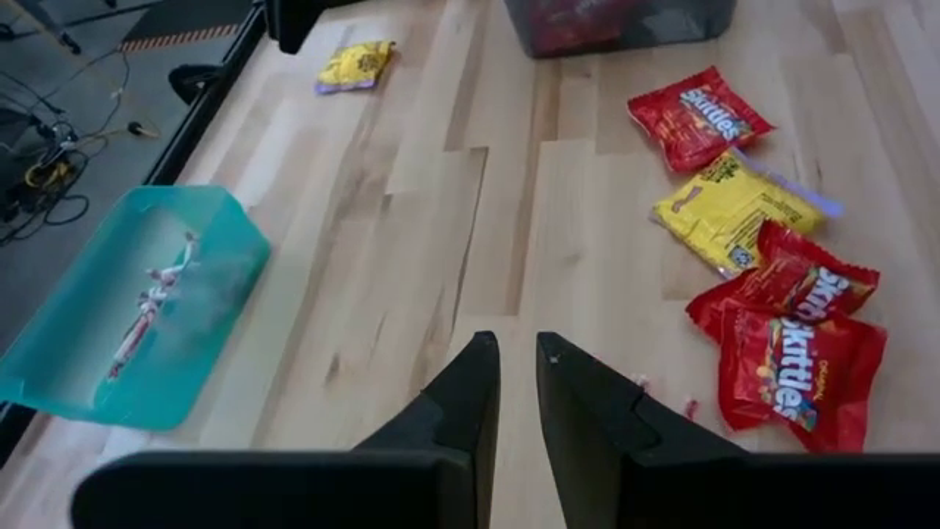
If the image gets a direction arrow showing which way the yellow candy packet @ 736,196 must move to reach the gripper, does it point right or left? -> Left.
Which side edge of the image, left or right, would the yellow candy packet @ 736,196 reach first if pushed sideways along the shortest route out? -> Right.
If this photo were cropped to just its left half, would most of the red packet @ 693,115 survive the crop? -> No.
